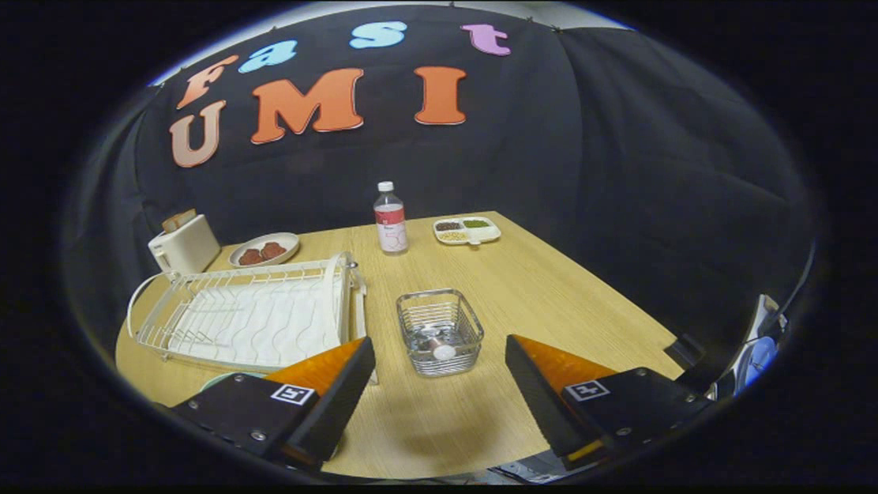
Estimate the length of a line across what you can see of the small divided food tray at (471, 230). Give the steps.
Actual span ≈ 16.8 cm
Opposite edges: (433, 230), (499, 230)
Span in the image = 499 - 433 = 66 px
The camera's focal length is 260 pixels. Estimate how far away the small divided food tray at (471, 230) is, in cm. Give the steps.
Distance from the camera = focal length · actual span / span in the image = 260 · 16.8 / 66 = 66.2 cm
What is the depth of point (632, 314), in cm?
33.6
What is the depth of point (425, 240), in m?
0.63
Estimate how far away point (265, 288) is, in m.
0.44
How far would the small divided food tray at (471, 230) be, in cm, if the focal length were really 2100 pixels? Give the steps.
Distance from the camera = focal length · actual span / span in the image = 2100 · 16.8 / 66 = 534.5 cm
